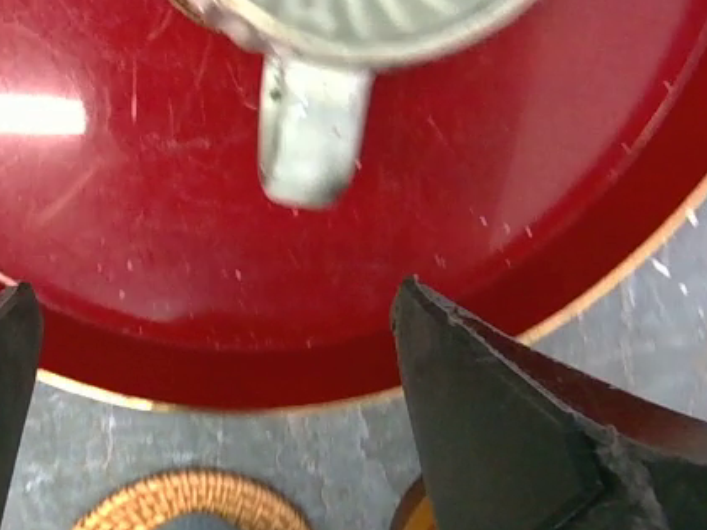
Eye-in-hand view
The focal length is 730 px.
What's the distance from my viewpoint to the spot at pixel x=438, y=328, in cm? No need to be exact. Approximately 12cm.
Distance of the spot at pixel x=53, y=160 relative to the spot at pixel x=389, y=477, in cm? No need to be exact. They're about 17cm apart.
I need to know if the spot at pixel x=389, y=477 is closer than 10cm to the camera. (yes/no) no
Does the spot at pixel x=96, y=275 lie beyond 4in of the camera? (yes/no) yes
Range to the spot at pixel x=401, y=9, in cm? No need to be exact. 20cm or so.
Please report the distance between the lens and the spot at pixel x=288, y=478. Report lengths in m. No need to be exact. The depth is 0.28m.
